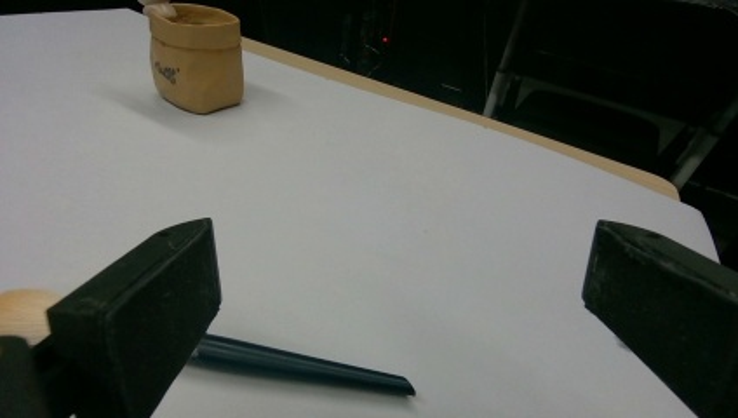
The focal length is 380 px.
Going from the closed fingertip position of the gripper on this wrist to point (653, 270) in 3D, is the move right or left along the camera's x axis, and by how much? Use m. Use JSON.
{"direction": "right", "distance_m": 0.045}

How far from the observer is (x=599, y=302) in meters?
0.084

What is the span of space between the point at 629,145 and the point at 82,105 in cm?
116.5

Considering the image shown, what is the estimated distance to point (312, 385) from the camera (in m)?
0.159

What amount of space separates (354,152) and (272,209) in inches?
4.10

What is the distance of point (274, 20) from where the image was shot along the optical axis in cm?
144.0

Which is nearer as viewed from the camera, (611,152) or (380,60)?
(611,152)

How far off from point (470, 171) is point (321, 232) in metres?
0.152

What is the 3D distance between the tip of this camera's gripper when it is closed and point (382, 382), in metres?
0.074

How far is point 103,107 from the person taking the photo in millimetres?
330

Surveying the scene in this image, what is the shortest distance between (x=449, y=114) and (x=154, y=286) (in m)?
0.454

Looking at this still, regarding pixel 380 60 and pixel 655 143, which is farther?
pixel 380 60

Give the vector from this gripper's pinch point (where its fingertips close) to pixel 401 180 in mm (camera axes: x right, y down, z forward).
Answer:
(18, -31, 186)

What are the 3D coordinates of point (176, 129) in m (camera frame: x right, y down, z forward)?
(-0.160, -0.067, 0.316)

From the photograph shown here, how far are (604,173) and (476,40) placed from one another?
1549 millimetres

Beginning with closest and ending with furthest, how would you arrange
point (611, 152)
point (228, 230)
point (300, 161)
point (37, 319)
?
point (37, 319), point (228, 230), point (300, 161), point (611, 152)

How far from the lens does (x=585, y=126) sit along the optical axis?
3.516ft

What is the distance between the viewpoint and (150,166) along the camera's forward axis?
0.882ft

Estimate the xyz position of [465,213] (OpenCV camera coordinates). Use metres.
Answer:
(0.071, 0.003, 0.275)

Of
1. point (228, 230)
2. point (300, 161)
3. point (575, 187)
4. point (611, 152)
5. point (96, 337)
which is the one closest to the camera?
point (96, 337)

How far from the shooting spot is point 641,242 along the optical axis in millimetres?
75

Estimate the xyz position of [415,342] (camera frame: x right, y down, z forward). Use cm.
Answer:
(2.3, 6.5, 18.4)

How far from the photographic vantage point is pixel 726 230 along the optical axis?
1530mm

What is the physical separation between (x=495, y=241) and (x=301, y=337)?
0.474 ft

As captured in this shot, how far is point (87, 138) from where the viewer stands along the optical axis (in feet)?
0.945

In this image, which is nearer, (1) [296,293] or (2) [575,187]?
(1) [296,293]

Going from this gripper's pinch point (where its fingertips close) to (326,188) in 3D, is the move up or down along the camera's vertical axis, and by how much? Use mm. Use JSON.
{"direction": "up", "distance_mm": 23}
